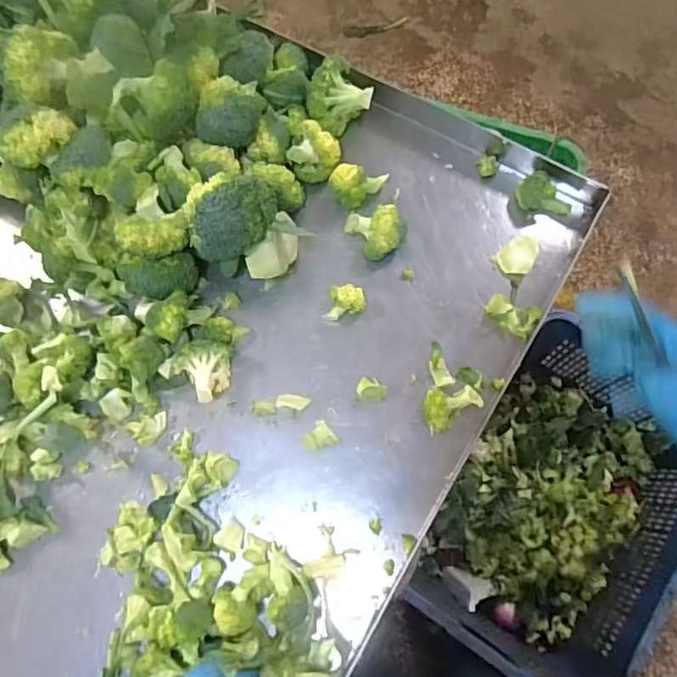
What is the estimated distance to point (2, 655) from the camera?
46.1cm

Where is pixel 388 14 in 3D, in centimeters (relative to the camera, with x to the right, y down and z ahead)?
(14.2, -92.3, 154.6)

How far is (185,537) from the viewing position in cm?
44.3

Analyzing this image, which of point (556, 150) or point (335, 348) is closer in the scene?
point (335, 348)

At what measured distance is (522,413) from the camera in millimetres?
1186

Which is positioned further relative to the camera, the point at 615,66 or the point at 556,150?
the point at 615,66

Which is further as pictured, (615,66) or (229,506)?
(615,66)

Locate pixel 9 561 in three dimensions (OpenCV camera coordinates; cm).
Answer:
(-26.6, 18.0, 47.8)

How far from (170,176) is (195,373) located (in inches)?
6.43

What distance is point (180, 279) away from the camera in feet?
1.628

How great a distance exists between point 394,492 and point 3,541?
0.319 m

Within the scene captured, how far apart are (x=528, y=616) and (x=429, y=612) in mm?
299

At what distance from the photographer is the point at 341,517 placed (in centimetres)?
46.2

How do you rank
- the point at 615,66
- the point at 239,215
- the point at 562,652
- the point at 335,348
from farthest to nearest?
the point at 615,66 → the point at 562,652 → the point at 335,348 → the point at 239,215

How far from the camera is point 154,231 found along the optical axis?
1.501 feet

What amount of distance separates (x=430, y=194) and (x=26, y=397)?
1.303 ft

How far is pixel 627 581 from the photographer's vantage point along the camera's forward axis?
102.8cm

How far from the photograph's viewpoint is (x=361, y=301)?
490 mm

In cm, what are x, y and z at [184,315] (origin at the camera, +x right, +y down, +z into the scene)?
(-13.2, -2.1, 48.7)

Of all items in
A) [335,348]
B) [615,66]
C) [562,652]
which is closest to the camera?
[335,348]

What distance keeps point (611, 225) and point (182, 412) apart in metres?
1.215

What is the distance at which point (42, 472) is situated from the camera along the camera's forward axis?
0.479m

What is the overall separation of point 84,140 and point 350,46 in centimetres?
128.3
